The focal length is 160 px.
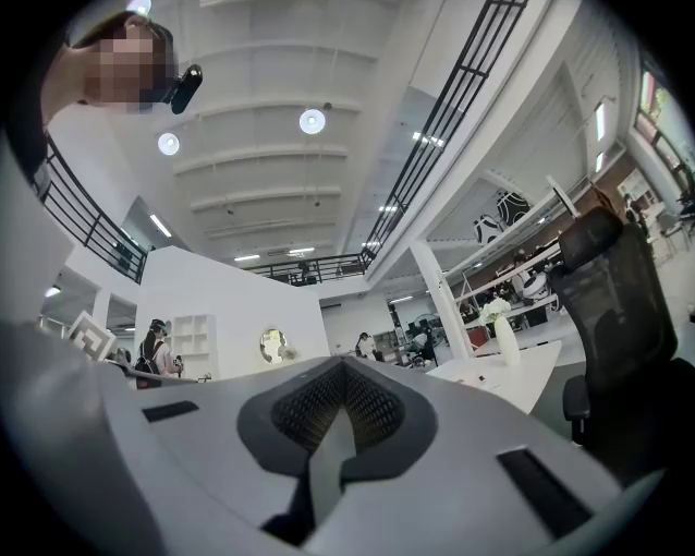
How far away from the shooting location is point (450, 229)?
10.616 ft

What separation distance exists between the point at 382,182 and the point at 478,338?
20.105ft

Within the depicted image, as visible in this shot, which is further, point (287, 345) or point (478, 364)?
point (287, 345)

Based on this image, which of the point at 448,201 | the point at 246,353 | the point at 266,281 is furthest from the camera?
the point at 266,281

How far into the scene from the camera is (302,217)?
6727mm

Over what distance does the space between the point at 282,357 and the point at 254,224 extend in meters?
5.922

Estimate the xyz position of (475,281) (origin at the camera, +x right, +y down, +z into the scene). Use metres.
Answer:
(5.543, 0.174, 6.084)

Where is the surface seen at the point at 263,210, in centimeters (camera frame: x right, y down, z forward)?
(-331.7, -263.7, 576.6)

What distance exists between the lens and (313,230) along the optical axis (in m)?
7.677

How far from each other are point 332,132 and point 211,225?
5.779 m

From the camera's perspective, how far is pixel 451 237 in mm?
3598

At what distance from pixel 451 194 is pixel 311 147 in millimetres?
4635

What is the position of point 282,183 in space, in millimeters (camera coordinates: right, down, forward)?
(-2322, -3388, 5185)

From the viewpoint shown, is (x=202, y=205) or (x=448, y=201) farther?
(x=202, y=205)

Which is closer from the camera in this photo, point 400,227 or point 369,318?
point 400,227

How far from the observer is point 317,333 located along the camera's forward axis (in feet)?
9.022

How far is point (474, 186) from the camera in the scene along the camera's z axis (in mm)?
2078

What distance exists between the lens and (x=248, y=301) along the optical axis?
2687 millimetres

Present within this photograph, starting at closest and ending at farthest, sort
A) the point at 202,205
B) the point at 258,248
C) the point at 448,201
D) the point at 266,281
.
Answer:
1. the point at 448,201
2. the point at 266,281
3. the point at 202,205
4. the point at 258,248

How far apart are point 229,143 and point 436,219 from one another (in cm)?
581.8

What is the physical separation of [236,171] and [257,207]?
1.589 m

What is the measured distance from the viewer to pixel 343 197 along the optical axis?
19.729 feet

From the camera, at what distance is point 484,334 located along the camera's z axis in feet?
7.195
